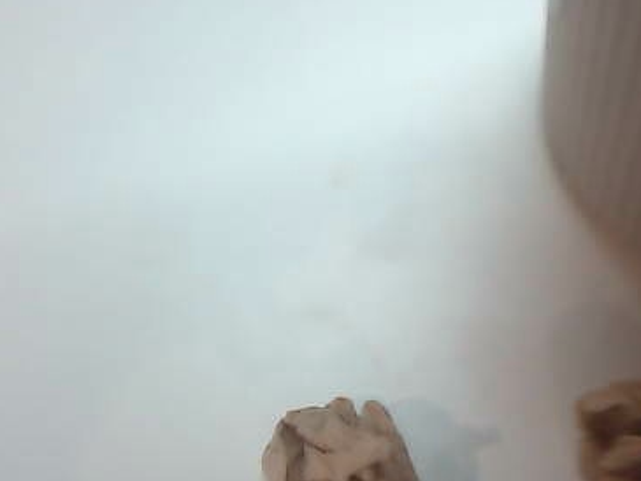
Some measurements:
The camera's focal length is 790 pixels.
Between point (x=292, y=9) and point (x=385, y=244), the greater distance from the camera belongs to point (x=292, y=9).
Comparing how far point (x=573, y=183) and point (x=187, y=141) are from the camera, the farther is point (x=187, y=141).
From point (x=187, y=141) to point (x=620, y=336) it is 0.199 m.
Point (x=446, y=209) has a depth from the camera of 0.322 m.
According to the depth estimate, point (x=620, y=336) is 0.281 m from the camera.
